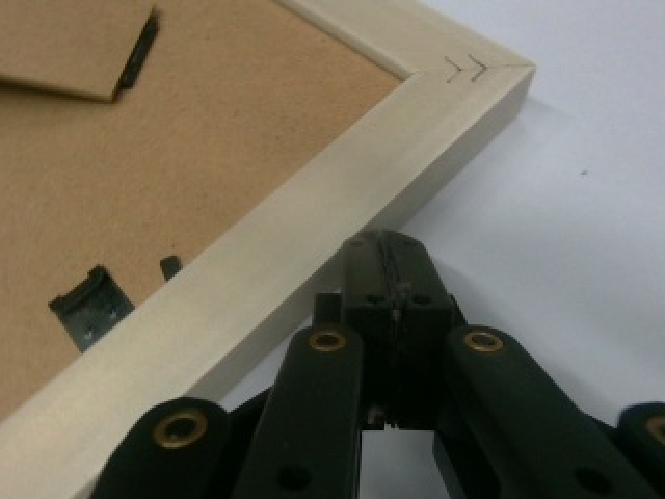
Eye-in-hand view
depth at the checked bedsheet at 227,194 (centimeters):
No checked bedsheet visible
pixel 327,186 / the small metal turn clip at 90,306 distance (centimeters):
7
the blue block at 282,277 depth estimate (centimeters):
No blue block in view
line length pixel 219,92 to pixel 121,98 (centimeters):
4
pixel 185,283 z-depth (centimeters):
10
